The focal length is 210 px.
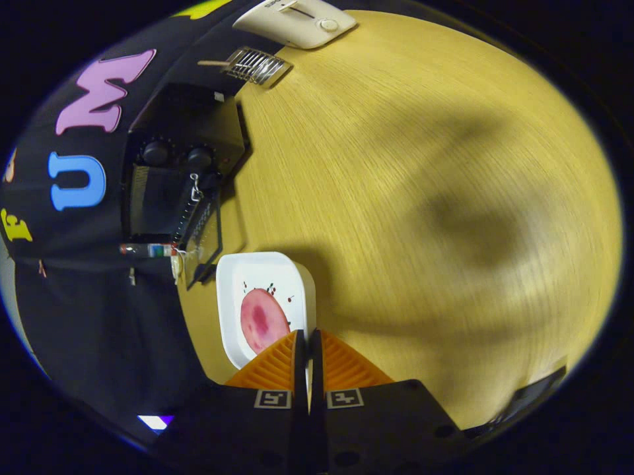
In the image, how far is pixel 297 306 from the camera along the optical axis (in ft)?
0.55

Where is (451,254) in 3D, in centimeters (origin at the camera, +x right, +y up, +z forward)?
(10.0, -1.4, 13.5)

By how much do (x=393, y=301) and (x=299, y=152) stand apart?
21.0 cm

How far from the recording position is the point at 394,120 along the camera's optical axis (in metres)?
0.16

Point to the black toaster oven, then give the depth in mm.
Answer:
[177, 165], 252 mm

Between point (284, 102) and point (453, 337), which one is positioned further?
point (284, 102)

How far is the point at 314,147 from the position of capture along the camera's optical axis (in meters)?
0.22

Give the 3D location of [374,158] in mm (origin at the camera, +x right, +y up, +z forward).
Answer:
(52, 82, 175)

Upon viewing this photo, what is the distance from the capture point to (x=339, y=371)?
87 millimetres

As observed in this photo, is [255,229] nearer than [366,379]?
No

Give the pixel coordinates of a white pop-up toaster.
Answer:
(296, 21)

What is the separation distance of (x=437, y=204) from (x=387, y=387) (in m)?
0.14

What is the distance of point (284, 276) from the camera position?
0.596 ft

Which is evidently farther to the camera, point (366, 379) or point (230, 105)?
point (230, 105)

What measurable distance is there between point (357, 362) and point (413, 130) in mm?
202

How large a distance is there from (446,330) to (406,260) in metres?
0.08

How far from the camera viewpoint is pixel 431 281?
0.14 meters

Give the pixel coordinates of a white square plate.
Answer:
(266, 277)

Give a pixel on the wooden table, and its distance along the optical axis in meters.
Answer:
[411, 198], 0.155 meters

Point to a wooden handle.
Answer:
(214, 63)

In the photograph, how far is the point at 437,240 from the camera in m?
0.14

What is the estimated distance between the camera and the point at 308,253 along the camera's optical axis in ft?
0.74
